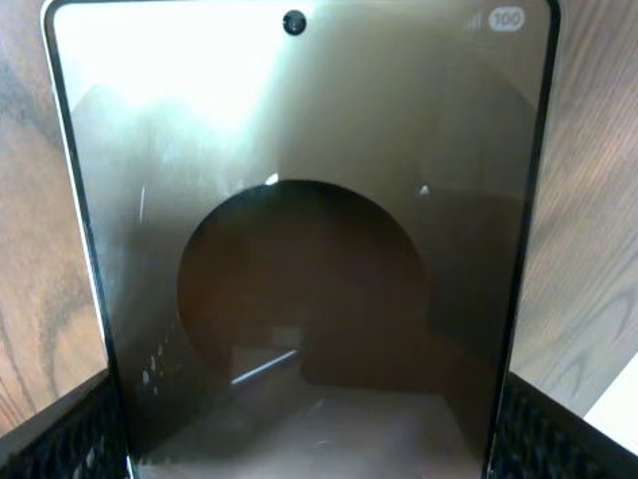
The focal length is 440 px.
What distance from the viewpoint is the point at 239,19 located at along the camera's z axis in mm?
64

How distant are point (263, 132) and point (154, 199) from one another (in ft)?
0.072

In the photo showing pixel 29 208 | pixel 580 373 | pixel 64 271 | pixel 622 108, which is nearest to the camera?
pixel 29 208

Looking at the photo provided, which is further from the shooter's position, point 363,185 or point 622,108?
point 622,108

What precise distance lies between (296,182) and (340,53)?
0.021 meters

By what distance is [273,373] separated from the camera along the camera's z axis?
8.3cm

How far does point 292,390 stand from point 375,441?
20mm

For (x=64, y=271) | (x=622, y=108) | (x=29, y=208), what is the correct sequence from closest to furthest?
1. (x=29, y=208)
2. (x=64, y=271)
3. (x=622, y=108)

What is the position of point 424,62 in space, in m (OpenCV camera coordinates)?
(0.016, -0.026, 0.066)

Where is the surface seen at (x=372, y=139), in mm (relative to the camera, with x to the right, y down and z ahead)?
(9, -16, 69)

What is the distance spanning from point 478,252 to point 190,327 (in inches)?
2.08

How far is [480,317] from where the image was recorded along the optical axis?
0.255ft

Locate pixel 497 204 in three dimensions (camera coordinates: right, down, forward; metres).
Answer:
(0.029, -0.006, 0.072)

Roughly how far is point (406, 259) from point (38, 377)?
287mm

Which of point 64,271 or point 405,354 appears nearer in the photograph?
point 405,354

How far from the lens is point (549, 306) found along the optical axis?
0.404 m

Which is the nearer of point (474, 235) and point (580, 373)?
point (474, 235)

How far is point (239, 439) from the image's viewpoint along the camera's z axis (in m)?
0.088

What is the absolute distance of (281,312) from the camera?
7.9 centimetres

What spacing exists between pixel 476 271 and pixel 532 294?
34.7 cm

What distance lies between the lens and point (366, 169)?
0.071 metres

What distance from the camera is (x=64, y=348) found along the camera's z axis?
0.264 m

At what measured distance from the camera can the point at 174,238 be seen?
0.076 meters
